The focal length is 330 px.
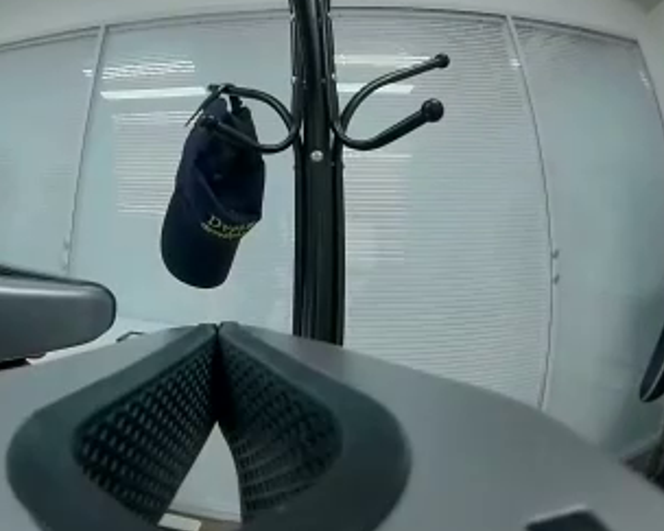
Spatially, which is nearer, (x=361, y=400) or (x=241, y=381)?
(x=361, y=400)

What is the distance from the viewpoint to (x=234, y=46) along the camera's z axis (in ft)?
4.035

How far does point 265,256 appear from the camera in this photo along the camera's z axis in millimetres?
1328

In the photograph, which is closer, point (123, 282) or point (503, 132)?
point (123, 282)

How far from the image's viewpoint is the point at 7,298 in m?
0.078

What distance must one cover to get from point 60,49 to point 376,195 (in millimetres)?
1787

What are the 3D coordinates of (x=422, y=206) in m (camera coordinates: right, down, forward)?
(0.383, -0.233, 1.420)

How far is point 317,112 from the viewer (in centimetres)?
31.1

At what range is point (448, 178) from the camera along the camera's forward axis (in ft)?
4.697

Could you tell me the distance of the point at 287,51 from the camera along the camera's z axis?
4.170 feet

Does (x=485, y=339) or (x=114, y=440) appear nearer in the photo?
(x=114, y=440)

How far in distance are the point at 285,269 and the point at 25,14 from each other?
2109 mm

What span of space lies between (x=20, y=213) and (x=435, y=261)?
1937 mm

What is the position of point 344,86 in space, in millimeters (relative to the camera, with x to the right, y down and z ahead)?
(87, -757, 1321)

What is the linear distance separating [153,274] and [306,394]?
1.381 meters

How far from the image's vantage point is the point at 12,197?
111.3 centimetres

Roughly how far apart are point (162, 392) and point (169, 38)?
5.539 feet

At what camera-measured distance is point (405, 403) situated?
0.077 metres

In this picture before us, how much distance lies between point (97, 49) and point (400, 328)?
1944 millimetres

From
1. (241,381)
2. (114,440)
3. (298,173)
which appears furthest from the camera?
(298,173)

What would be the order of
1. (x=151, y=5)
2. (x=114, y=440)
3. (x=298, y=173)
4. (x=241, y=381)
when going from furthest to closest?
(x=151, y=5) > (x=298, y=173) > (x=241, y=381) > (x=114, y=440)

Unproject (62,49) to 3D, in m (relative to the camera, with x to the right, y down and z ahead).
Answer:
(-1.358, -1.081, 1.070)

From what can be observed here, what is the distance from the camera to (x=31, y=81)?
1.060 m
